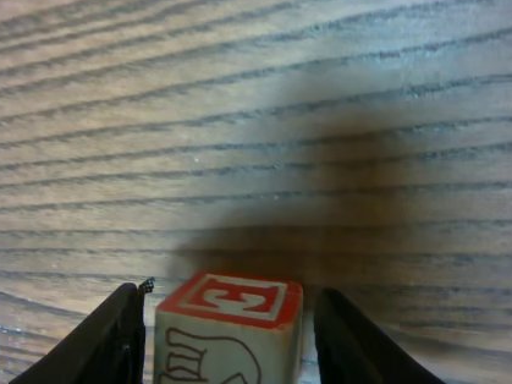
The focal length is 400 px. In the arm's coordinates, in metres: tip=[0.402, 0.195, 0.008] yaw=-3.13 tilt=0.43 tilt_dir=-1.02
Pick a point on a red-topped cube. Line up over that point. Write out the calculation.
Red-topped cube: at (224, 305)
Spot straight below the gripper: (238, 308)
Gap right in the image ≈ -0.001 m
Gap up in the image ≈ 0.004 m
Image right, in the arm's axes = (cos(yaw), sin(yaw)) = (cos(-3.13), sin(-3.13)) = (-1.000, -0.012)
Image up, in the arm's axes = (-sin(yaw), cos(yaw)) = (0.012, -1.000)
Move = gap right × image right + gap up × image up = -0.001 × (-1.000, -0.012) + 0.004 × (0.012, -1.000) = (0.001, -0.004) m
New position = tip + move = (0.402, 0.195) + (0.001, -0.004) = (0.403, 0.191) m
Length of the move = √(0.001² + (-0.004)²) = 0.004 m
Lined up already (within 0.02 m)? 0.004 < 0.02, so yes
